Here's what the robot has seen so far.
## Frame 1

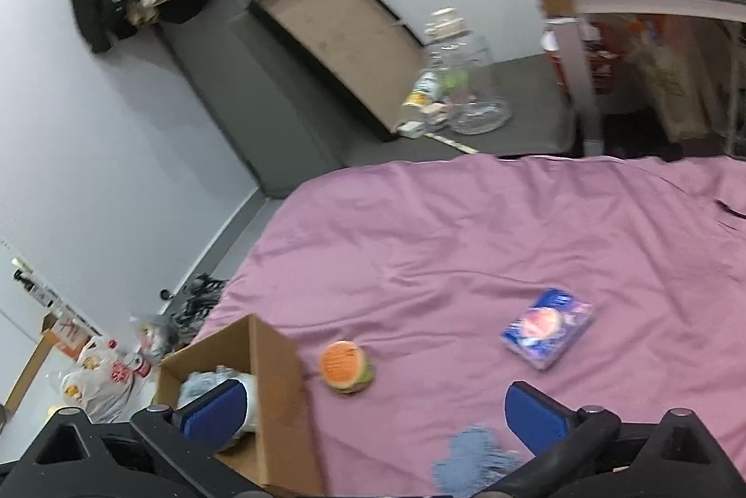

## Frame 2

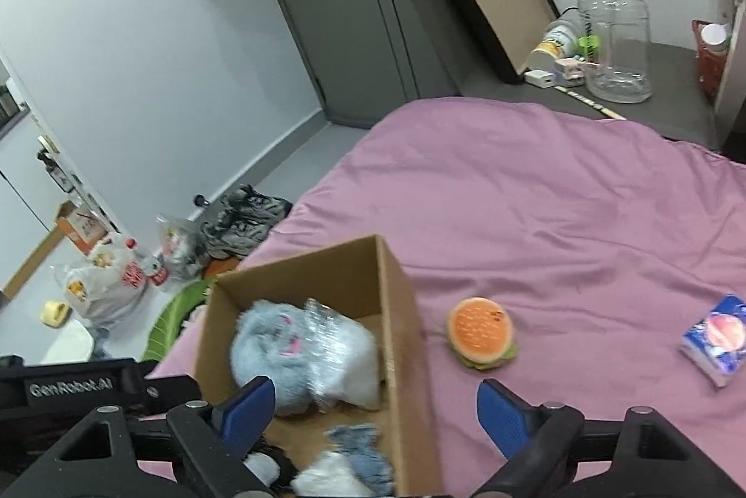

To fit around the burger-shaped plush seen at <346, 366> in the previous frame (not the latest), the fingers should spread 0.05 m.
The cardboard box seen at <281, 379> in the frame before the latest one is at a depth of 0.38 m.
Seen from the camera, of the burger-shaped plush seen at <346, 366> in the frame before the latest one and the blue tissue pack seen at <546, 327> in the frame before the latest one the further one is the burger-shaped plush.
